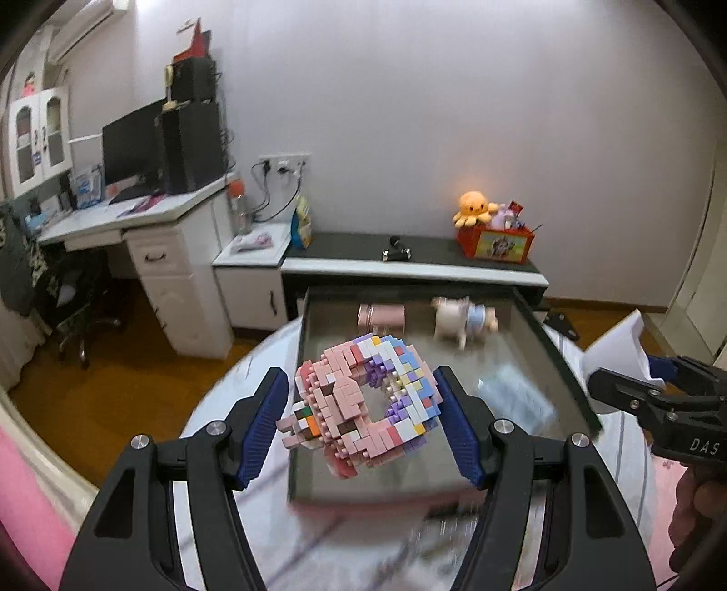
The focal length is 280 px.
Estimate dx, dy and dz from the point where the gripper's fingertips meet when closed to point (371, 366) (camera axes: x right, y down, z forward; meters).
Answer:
(0.006, -0.008, -0.019)

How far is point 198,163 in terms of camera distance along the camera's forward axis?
90.7 centimetres

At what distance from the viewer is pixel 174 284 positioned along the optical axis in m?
0.937

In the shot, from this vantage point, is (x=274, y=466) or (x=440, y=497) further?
(x=274, y=466)

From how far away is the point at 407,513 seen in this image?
180 mm

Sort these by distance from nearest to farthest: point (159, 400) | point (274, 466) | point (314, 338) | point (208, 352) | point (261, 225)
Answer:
1. point (274, 466)
2. point (314, 338)
3. point (159, 400)
4. point (208, 352)
5. point (261, 225)

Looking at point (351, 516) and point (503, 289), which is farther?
point (503, 289)

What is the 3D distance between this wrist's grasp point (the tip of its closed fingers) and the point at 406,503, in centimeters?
12.1

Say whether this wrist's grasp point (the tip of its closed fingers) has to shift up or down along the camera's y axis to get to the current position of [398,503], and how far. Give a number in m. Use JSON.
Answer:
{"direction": "down", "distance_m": 0.106}

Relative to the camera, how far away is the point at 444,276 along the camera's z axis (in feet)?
3.500

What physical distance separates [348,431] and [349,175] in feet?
4.191

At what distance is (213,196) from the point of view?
1017 mm

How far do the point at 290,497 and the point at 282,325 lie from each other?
114.1 cm

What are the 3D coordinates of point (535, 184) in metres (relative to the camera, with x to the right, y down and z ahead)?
(0.934, -0.602, 1.160)

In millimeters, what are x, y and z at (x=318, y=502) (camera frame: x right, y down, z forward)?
(-26, 134, 148)

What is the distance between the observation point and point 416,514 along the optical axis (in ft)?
0.583

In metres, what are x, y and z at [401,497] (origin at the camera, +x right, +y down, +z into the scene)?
(0.030, 0.133, 0.153)

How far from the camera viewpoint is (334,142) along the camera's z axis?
1.117 m

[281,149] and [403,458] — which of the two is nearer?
[403,458]

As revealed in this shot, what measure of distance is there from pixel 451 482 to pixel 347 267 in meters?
0.946

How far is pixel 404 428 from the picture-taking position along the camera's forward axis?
0.298ft

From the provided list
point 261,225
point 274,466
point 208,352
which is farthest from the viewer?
point 261,225

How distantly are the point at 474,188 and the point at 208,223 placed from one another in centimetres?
122.4

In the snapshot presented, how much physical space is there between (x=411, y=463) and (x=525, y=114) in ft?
4.885

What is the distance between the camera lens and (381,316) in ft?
1.029

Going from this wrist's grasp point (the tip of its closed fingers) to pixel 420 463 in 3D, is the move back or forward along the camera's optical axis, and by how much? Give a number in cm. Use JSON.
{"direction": "forward", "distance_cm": 8.5}

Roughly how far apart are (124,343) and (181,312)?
0.652 m
